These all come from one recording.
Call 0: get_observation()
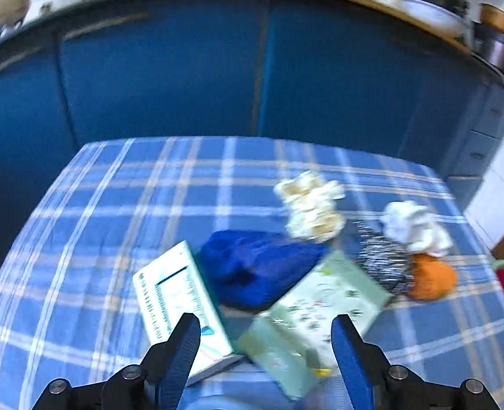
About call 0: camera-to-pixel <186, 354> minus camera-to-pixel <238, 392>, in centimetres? -5.4
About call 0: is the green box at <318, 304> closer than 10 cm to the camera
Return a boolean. False
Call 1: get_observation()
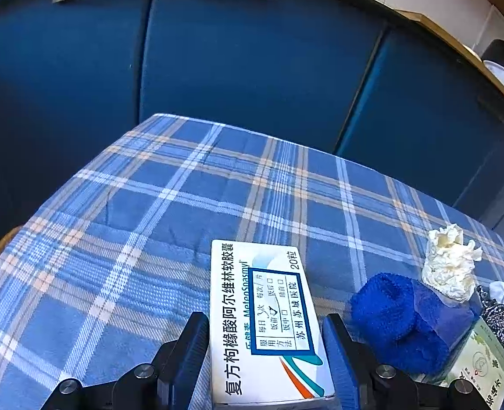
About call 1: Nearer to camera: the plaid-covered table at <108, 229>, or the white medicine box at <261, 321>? white medicine box
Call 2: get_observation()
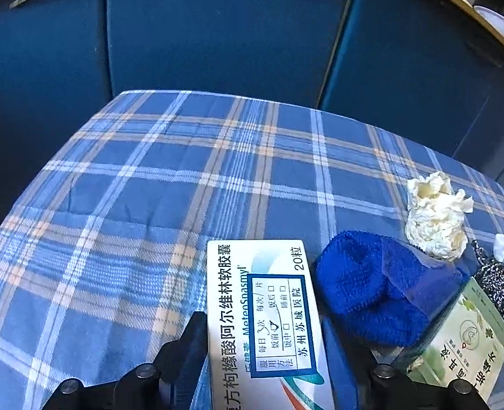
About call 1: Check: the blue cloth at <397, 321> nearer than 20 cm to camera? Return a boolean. True
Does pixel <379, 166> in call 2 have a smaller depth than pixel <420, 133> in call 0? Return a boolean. True
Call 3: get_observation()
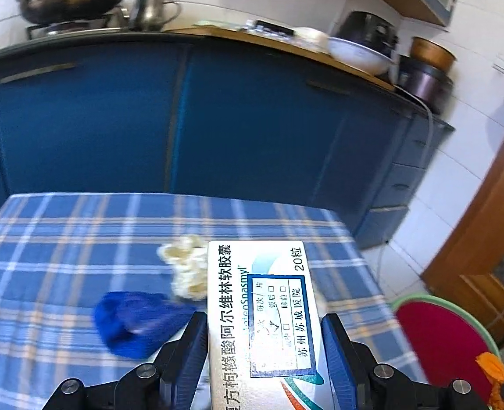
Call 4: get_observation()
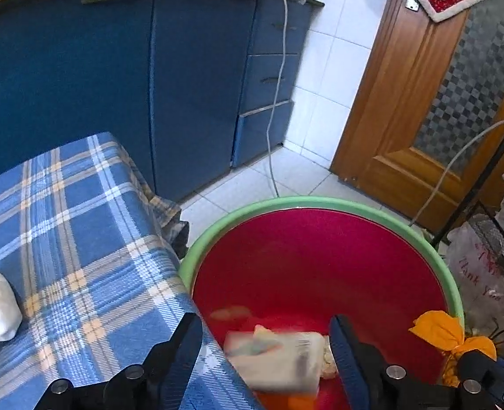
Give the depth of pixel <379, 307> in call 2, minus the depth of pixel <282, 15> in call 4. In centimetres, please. -70.5
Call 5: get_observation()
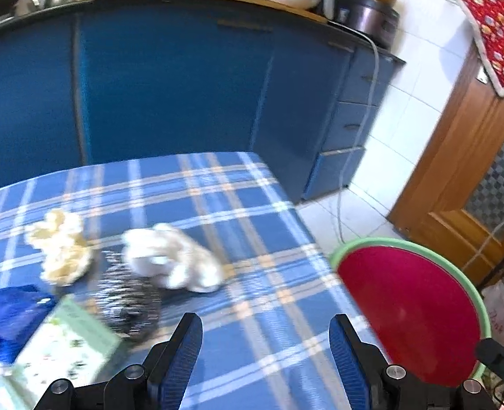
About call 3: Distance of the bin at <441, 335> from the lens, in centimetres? 36.0
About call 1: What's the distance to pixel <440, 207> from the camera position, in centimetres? 30.1
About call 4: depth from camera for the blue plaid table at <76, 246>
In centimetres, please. 16.4
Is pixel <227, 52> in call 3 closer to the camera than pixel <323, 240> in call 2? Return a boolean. False
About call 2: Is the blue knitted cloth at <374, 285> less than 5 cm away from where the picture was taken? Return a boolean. False
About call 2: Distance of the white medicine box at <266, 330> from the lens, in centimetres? 10.6
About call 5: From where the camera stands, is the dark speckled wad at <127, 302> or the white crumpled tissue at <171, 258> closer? dark speckled wad
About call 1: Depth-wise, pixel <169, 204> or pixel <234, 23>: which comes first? pixel <169, 204>
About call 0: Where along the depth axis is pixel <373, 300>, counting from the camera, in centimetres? 16.8
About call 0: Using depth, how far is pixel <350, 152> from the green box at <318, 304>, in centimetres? 27.3
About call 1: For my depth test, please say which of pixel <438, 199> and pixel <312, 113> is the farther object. pixel <438, 199>
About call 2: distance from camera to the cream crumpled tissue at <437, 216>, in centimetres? 15.2
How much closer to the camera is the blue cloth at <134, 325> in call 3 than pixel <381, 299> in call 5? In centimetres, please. 20.7
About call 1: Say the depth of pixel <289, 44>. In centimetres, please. 38.4
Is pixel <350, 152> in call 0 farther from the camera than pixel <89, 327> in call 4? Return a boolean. True
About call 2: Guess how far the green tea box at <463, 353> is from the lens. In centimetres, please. 9.1
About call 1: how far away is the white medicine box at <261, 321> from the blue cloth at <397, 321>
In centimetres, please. 7.6
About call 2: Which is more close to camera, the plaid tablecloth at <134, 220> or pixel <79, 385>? pixel <79, 385>
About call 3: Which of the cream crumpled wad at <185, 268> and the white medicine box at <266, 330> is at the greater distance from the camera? cream crumpled wad
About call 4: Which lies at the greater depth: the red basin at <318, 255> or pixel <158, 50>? pixel <158, 50>
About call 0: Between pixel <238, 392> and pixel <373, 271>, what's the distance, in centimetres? 13.1
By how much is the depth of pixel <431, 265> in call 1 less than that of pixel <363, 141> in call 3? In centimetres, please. 64.8
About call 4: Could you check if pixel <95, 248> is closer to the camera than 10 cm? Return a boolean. False
